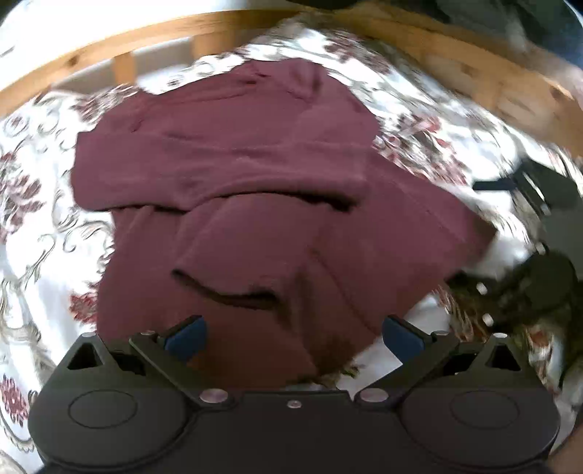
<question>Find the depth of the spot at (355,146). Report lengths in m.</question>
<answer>Maybe 0.312 m.</answer>
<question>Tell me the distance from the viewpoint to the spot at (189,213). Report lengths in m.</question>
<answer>Roughly 0.224 m.</answer>
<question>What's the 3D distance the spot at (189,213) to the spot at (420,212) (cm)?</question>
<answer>roughly 21.2 cm</answer>
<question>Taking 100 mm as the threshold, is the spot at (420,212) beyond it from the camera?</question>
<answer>Yes</answer>
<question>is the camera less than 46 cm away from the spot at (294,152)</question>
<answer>Yes</answer>
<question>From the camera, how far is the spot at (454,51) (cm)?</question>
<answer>Approximately 37.8 cm.</answer>
